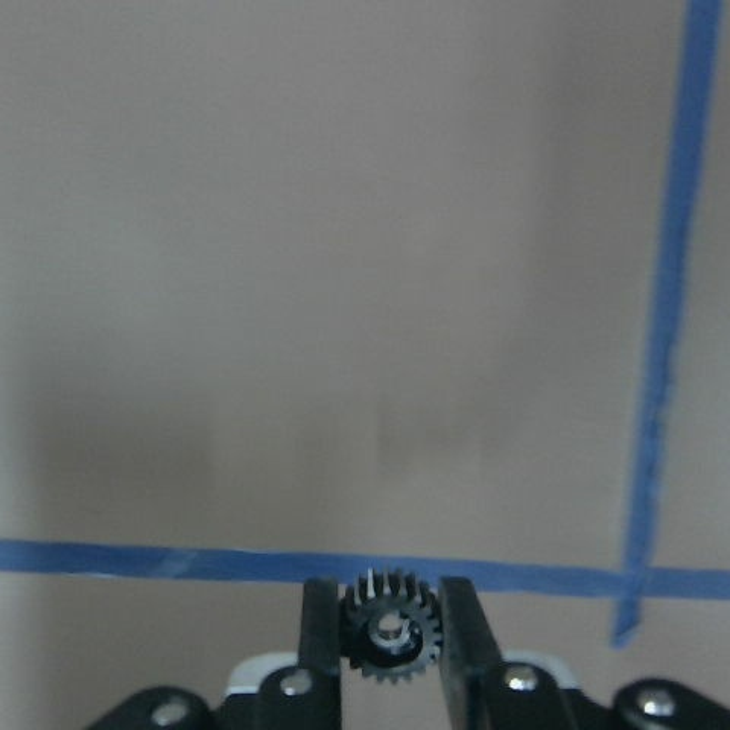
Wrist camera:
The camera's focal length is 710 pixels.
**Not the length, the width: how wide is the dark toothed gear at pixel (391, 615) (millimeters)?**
19mm, roughly.

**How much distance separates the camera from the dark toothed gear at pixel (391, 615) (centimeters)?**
Roughly 14.4cm.

